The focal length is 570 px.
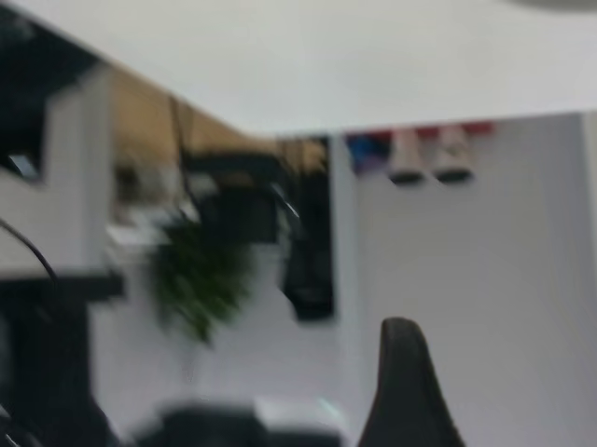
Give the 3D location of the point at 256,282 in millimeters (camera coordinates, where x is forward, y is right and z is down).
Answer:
(4766, -408, 439)

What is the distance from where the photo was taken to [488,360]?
1.463 meters

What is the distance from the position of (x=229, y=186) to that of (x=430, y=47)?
9.038 ft

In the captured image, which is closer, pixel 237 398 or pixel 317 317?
pixel 317 317

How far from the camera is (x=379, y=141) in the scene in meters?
1.576

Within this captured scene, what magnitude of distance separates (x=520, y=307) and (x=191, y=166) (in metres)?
2.009

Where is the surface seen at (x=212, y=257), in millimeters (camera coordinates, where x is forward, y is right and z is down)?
(4971, -806, 237)

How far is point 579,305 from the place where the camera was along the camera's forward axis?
139.2 cm

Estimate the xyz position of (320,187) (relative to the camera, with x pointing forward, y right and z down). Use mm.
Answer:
(3426, 94, -258)

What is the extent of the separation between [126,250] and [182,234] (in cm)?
49.7

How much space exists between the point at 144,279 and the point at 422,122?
4933mm

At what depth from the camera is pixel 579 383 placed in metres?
1.379

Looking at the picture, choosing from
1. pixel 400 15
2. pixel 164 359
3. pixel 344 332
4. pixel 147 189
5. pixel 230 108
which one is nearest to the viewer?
pixel 400 15

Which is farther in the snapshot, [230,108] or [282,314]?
[282,314]

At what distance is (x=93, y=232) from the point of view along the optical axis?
2397mm

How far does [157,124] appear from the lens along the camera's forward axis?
12.089 ft

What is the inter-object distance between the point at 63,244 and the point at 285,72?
2042 mm

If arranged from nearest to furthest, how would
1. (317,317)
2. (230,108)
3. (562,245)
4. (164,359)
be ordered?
1. (230,108)
2. (562,245)
3. (317,317)
4. (164,359)

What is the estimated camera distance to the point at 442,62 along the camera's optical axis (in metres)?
0.430

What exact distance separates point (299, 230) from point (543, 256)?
213.9 centimetres

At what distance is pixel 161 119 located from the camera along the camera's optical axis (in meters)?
3.624

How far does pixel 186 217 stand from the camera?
15.682 ft
